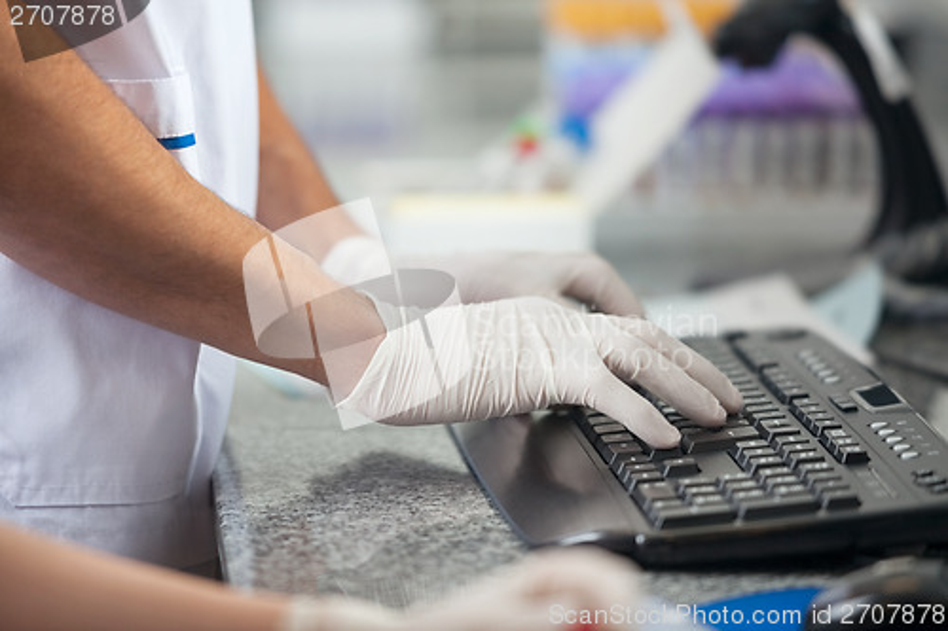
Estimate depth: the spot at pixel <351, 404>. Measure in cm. 89.4 cm
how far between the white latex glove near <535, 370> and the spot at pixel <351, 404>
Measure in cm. 9.8 cm
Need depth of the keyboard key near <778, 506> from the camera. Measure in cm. 77.8 cm
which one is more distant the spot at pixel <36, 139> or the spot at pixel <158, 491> the spot at pixel <158, 491>
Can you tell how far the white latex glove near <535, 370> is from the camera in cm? 89.3 cm
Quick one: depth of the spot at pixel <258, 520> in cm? 83.6 cm
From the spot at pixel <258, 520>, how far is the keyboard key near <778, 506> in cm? 25.1 cm
